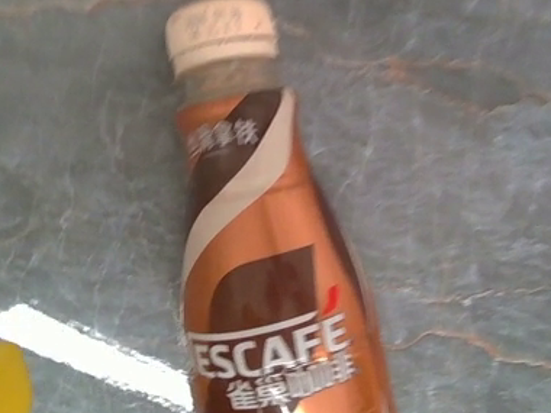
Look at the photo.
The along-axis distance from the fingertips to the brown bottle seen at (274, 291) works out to 5.1 centimetres.
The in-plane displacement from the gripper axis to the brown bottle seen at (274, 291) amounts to 0.9 centimetres to the left and 2.4 centimetres down.
